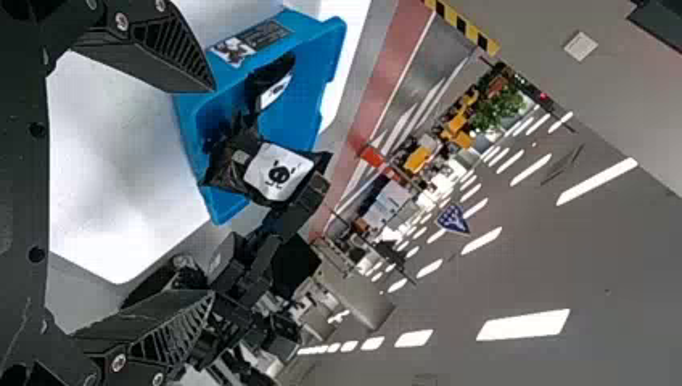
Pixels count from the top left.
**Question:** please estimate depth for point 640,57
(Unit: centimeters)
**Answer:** 181.6 centimeters

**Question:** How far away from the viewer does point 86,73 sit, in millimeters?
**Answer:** 303 millimeters

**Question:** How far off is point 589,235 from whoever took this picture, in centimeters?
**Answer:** 356.7 centimeters

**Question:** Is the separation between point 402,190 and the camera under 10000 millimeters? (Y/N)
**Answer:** Y

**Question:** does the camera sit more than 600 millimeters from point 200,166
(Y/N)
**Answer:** N

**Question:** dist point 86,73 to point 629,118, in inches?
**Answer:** 102.0 inches

